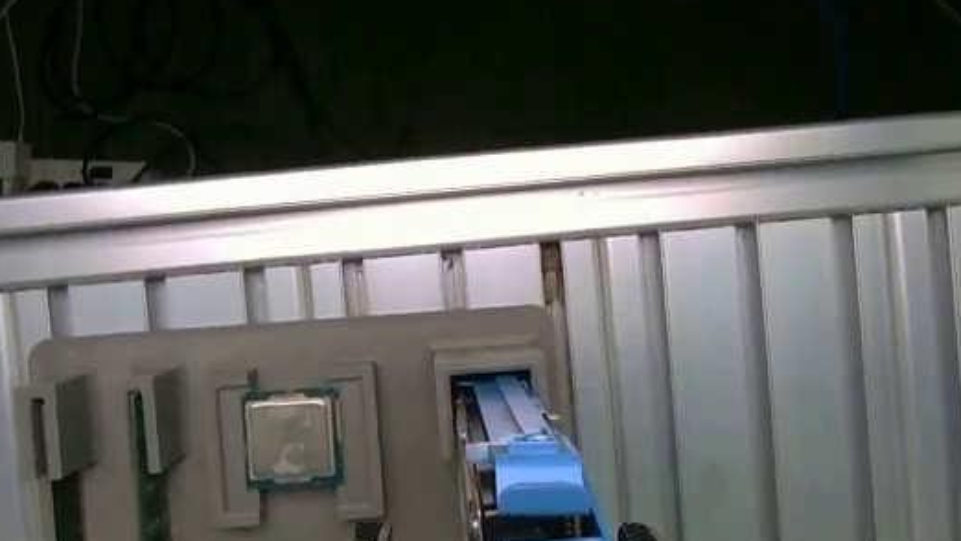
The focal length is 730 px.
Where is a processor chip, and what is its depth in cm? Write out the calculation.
Position in the image: (291, 427)
Edge pixels: (246, 440), (338, 436)
Size in pixels = √((338 - 246)² + (440 - 436)²) = 92 px
Actual size ≈ 3.5 cm
Distance from the camera = focal length · actual size / size in pixels = 730 · 3.5 / 92 = 27.8 cm
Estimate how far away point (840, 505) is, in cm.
29.6
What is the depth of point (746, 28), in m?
1.117
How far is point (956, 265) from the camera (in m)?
0.296
